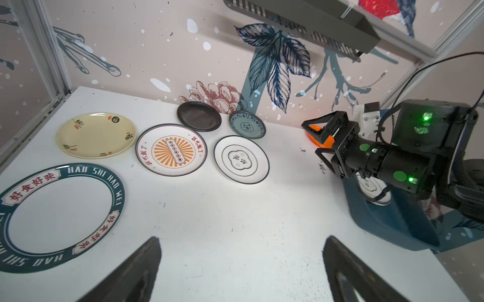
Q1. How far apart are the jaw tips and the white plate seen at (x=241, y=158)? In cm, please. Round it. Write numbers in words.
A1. Forty-five centimetres.

